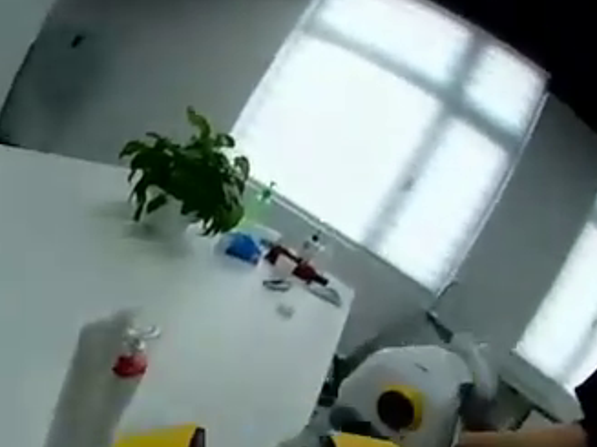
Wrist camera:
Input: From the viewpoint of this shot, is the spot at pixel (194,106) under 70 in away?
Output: no
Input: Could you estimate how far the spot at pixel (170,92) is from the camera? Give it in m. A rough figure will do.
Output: 2.67 m
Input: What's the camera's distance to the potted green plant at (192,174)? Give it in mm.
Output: 986 mm
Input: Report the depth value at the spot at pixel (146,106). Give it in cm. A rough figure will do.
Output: 270 cm
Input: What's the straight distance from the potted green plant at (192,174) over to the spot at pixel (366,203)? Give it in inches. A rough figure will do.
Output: 65 in
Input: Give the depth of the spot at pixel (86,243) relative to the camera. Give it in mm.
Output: 749 mm
